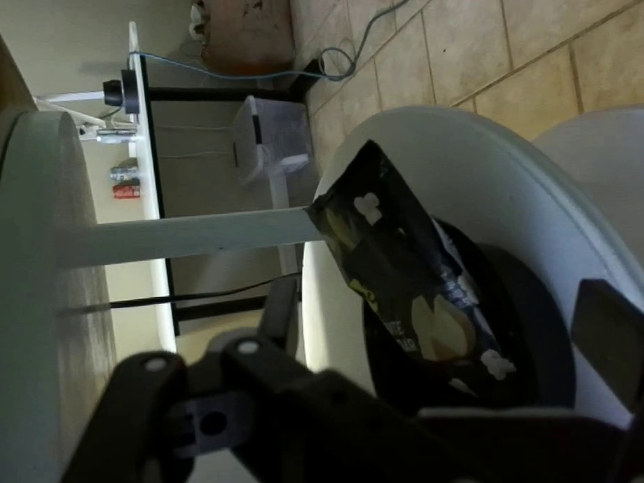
What's the depth of the bag at <404, 269> in this frame? 0.29 m
Could you check which is nearer to the camera, the bowl at <549, 340> or the post at <202, 235>? the bowl
Range to the spot at pixel <347, 116>? 2.10 m
Which one's further back, the spot at pixel <615, 246> or the spot at pixel <112, 23>? the spot at pixel <112, 23>
Report the depth value at the spot at pixel <200, 336>. 2.64 m
closer one? the spot at pixel <232, 169> / the spot at pixel <499, 33> the spot at pixel <499, 33>
is the camera less than 6 m away from the spot at pixel <54, 73> yes
